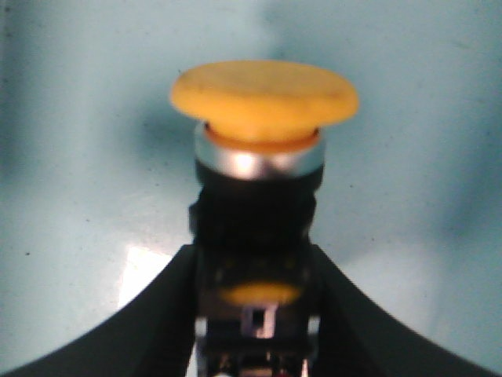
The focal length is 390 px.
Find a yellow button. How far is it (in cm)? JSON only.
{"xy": [252, 101], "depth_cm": 7.5}
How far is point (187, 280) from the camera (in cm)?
9.1
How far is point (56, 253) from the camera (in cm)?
14.9
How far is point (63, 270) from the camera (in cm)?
15.1
